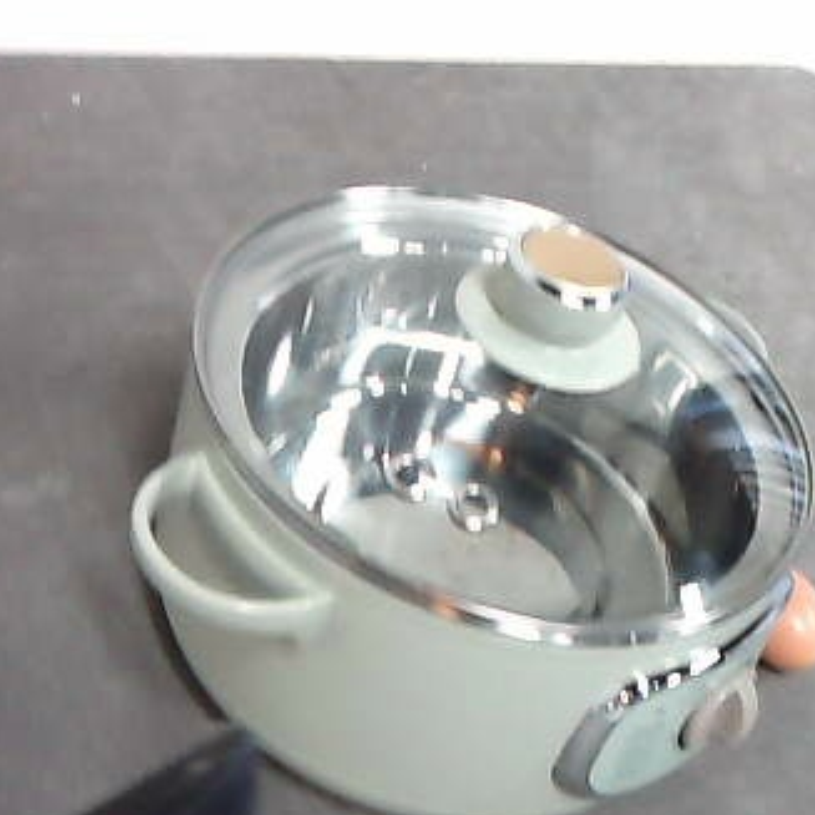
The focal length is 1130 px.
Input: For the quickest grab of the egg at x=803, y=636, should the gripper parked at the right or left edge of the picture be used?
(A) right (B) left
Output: (A)
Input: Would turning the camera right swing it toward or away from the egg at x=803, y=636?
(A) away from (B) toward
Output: (B)
